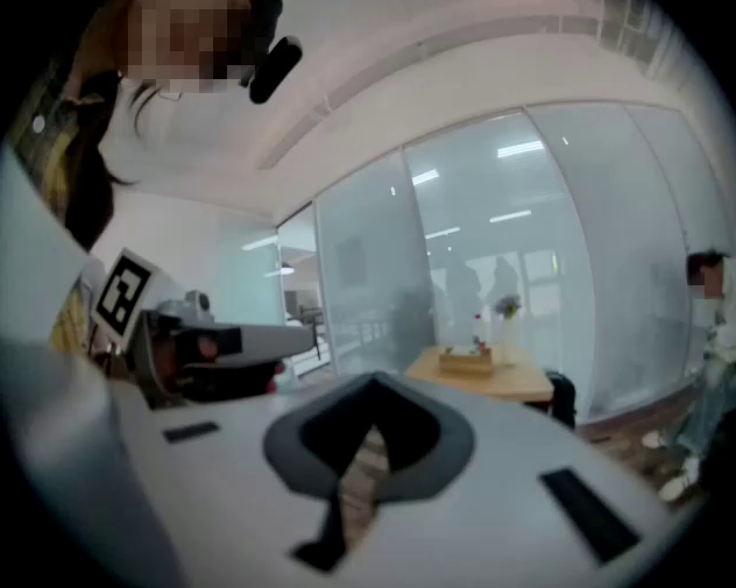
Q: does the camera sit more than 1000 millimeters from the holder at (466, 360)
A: Nope
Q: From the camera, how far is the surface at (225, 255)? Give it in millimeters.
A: About 1769 millimeters
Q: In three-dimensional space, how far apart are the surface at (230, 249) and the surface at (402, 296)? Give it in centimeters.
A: About 210.1 centimeters
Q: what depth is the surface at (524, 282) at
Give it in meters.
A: About 0.831 meters
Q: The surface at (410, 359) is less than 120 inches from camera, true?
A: Yep
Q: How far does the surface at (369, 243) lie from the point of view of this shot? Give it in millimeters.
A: About 1425 millimeters
